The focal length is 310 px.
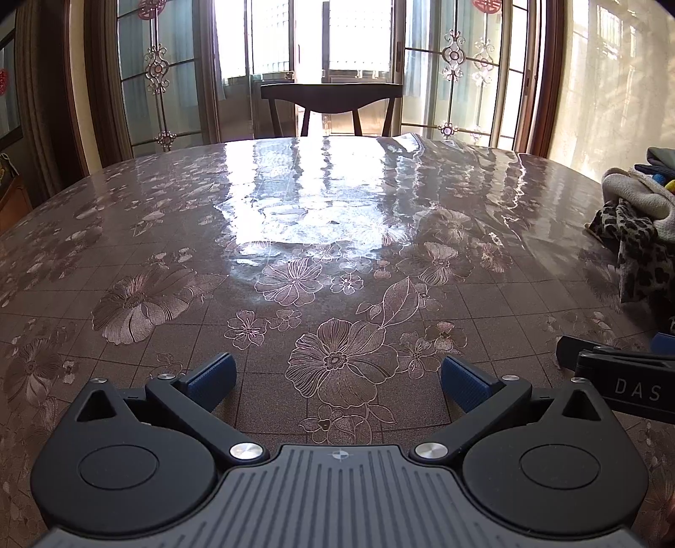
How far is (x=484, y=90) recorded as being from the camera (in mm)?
1805

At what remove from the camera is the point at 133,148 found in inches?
81.33

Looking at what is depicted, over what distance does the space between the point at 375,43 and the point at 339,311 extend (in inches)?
88.98

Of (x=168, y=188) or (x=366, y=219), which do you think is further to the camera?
(x=168, y=188)

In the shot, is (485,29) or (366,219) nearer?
(366,219)

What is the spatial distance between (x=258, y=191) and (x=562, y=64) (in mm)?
2543

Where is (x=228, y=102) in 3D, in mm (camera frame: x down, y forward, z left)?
(-1309, 1955, 817)

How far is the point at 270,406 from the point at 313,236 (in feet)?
0.51

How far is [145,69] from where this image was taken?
1.71 meters

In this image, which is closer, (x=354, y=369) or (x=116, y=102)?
(x=354, y=369)

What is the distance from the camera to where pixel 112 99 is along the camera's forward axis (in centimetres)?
175.9

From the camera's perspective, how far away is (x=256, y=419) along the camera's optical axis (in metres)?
0.14

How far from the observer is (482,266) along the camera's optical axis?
0.23 meters

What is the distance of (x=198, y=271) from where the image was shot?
8.82 inches

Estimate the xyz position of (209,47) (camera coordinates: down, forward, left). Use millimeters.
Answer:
(-1649, 1634, 912)

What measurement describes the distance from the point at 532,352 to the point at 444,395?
68mm

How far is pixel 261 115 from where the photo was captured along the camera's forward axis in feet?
6.72
